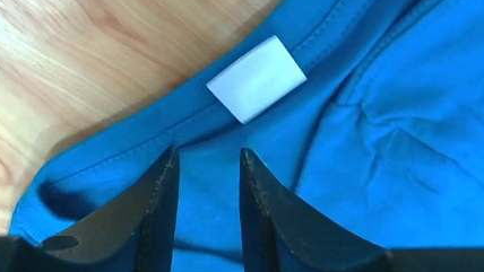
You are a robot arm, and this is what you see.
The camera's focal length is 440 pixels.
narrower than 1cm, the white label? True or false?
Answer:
False
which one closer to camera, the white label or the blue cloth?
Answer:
The white label
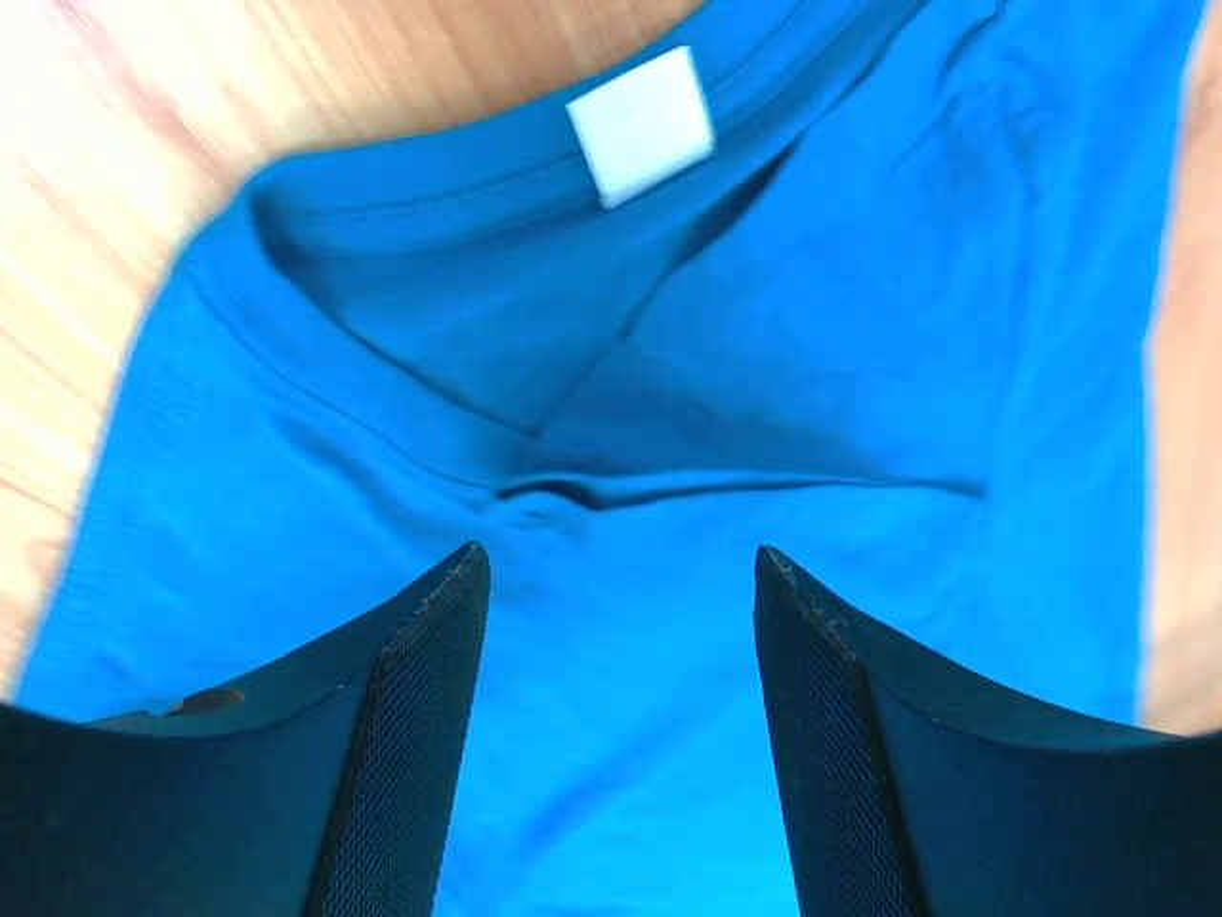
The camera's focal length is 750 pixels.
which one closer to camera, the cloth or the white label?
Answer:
The white label
